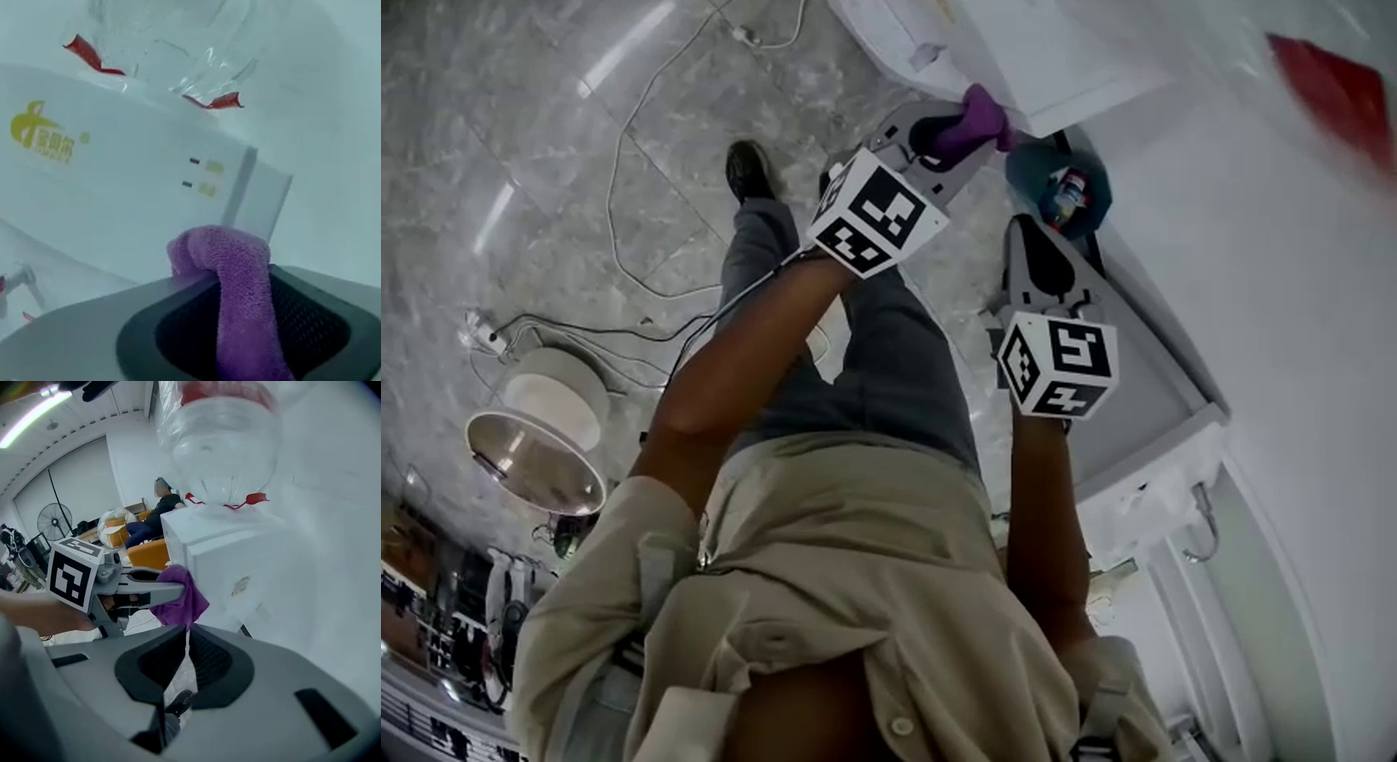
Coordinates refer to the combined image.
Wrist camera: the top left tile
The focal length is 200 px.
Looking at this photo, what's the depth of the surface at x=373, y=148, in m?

0.385 metres.

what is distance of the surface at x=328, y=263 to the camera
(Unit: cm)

48.8 centimetres.

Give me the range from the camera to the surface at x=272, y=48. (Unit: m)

0.376 metres.

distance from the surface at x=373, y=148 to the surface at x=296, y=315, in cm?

56.0 centimetres.

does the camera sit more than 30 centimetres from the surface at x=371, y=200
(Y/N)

Y.

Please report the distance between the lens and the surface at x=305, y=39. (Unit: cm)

35.2 centimetres.

